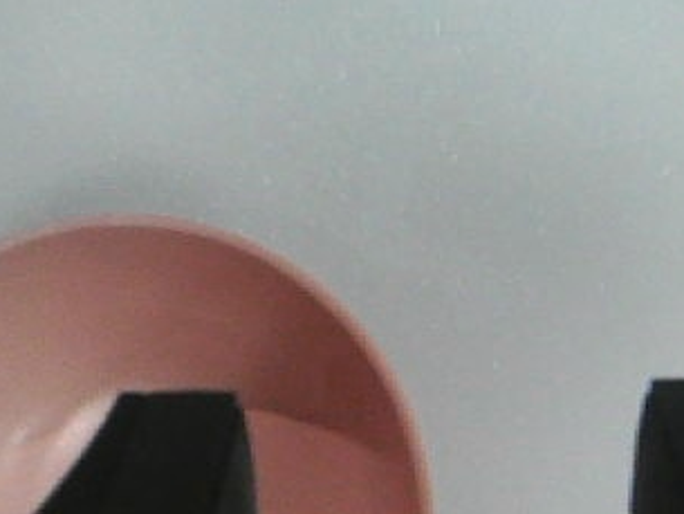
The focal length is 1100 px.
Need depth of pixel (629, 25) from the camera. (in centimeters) 29.4 centimeters or so.
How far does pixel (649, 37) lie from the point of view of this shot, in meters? Roughly 0.293 meters.
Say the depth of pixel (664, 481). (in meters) Somewhere near 0.103 meters.
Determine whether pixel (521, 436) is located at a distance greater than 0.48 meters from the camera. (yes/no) No
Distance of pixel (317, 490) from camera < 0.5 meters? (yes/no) Yes
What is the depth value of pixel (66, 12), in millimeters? It's 308 millimeters away.
